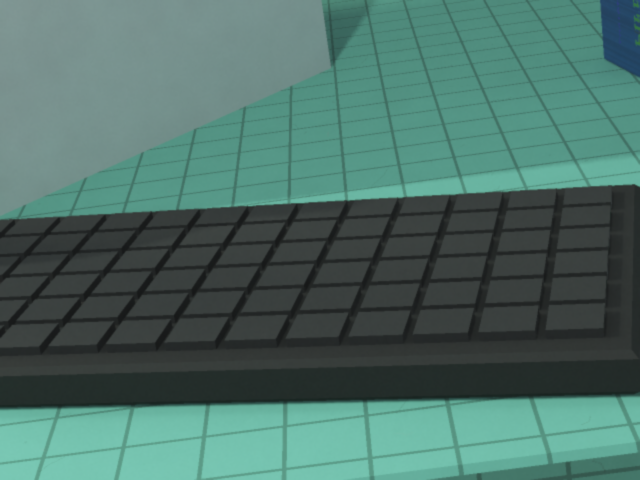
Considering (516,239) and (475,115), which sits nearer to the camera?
(516,239)

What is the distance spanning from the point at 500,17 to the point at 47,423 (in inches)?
18.11

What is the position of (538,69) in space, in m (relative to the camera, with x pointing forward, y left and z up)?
(0.696, -0.108, 0.084)

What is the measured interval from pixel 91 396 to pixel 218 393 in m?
0.040

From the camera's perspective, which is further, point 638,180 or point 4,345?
point 638,180

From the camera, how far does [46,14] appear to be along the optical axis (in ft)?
1.997

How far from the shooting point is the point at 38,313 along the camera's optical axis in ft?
1.504

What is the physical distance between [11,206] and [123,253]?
4.89 inches

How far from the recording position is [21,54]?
0.602 meters

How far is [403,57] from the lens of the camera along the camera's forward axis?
0.753 metres

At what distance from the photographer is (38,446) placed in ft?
1.348

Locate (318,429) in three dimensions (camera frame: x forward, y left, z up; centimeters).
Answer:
(39.7, 0.0, -5.3)

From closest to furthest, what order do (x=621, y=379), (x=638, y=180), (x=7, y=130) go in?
(x=621, y=379) → (x=638, y=180) → (x=7, y=130)

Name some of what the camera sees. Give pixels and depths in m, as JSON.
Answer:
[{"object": "keyboard", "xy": [326, 301], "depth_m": 0.435}]

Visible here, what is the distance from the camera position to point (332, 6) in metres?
0.890

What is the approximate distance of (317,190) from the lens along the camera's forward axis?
0.579m

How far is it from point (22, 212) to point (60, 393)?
0.194 metres

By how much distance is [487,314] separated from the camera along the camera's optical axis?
41.1 centimetres
